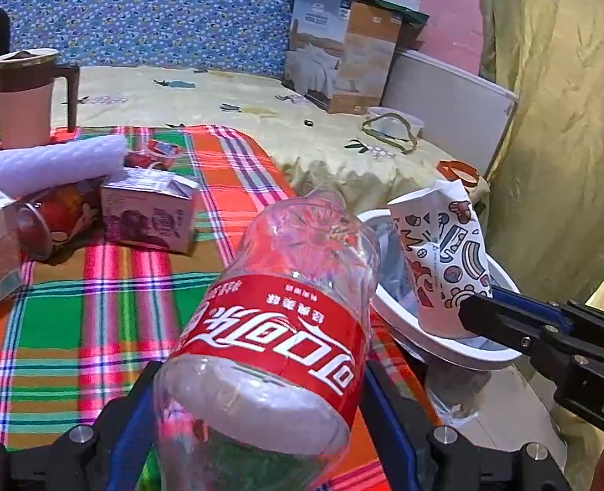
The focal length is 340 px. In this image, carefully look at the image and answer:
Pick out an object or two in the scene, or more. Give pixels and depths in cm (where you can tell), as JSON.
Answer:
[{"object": "bin", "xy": [470, 354], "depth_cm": 24.8}, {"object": "red can", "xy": [61, 216], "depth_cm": 19.6}, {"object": "plaid tablecloth", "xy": [56, 338], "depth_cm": 15.9}, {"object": "empty clear cola bottle", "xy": [266, 367]}]

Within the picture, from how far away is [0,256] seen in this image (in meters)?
0.147

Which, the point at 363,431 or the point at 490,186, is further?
the point at 490,186

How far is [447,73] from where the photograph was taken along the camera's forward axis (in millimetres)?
1166

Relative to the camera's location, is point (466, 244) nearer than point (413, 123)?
Yes

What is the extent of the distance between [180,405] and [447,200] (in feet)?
0.486

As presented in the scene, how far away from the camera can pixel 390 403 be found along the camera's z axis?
88 mm

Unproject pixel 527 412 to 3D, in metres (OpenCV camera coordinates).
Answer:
(0.785, 0.528, 0.869)

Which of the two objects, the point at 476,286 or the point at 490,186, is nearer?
the point at 476,286

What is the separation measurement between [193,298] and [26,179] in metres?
0.144

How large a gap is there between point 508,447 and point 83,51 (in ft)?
6.774

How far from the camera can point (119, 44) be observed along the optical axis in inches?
43.03

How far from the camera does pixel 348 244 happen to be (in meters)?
0.125

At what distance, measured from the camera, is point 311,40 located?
4.175 feet

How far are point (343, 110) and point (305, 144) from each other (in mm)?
667

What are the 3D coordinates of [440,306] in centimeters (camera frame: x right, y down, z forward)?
(7.4, 3.0, 16.8)

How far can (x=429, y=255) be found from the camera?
6.64 inches

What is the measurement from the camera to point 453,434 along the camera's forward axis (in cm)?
7.3
